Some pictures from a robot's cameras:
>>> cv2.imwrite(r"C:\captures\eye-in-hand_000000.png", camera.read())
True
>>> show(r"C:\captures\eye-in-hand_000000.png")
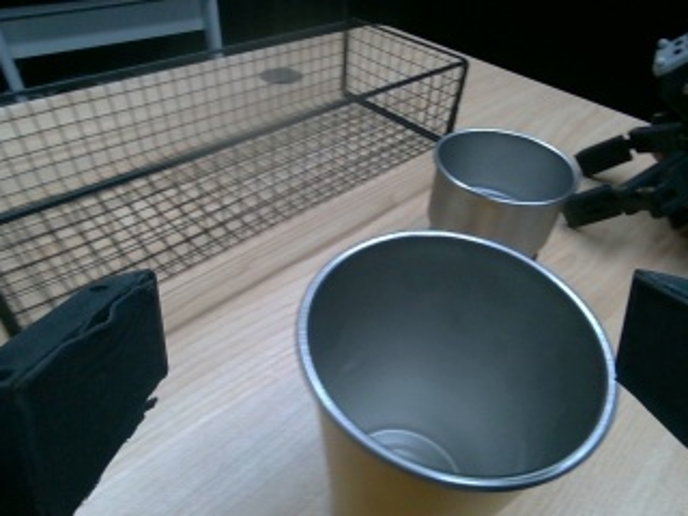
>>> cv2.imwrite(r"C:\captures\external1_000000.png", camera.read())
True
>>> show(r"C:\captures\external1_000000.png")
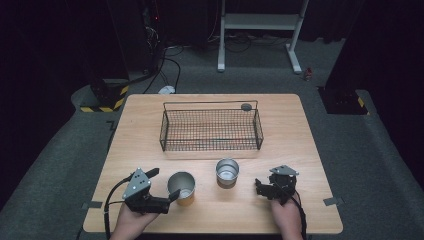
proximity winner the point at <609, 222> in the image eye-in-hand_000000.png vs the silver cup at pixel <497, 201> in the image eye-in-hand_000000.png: The silver cup at pixel <497, 201> in the image eye-in-hand_000000.png
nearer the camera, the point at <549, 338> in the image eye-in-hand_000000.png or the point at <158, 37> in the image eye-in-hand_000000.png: The point at <549, 338> in the image eye-in-hand_000000.png
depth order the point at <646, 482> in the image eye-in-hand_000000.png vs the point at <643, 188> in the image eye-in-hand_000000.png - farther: The point at <643, 188> in the image eye-in-hand_000000.png
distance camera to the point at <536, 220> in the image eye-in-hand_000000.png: 23.6 cm
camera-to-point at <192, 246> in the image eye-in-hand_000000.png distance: 31.2 cm
